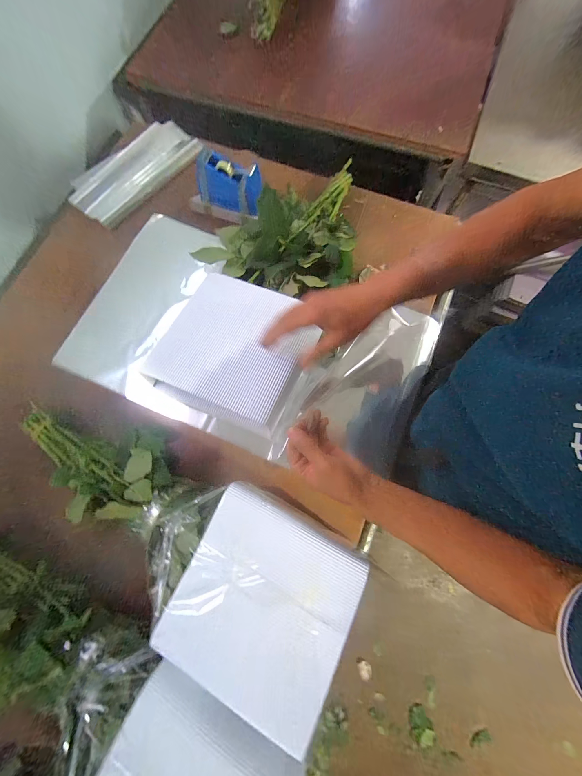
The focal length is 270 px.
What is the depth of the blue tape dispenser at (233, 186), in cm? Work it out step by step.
Edges: (196, 169), (262, 189)
Real span ≈ 15.3 cm
Span in pixels = √((262 - 196)² + (189 - 169)²) = 69 px
Depth = focal length · real span / span in pixels = 270 · 15.3 / 69 = 59.9 cm
